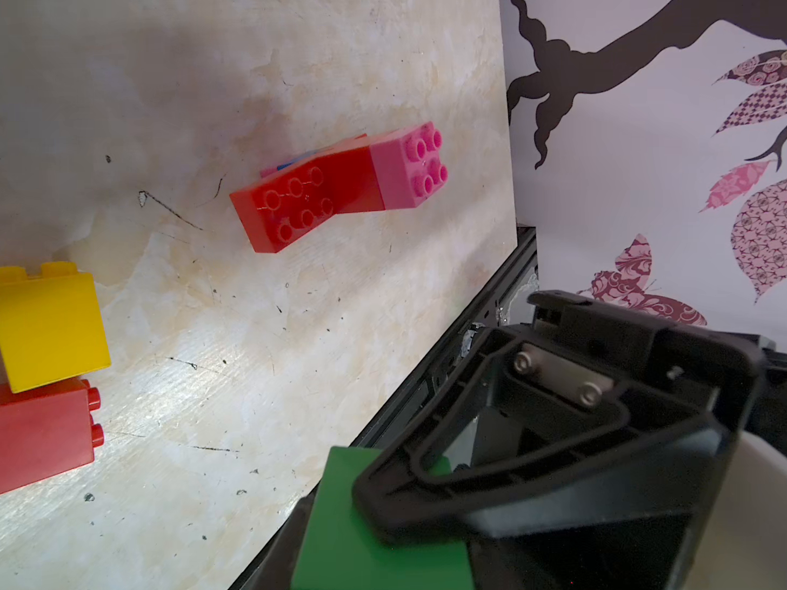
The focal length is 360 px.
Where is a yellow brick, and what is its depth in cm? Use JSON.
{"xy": [44, 309], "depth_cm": 13.9}
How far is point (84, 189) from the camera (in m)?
0.170
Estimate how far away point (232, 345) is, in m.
0.235
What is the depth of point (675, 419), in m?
0.087
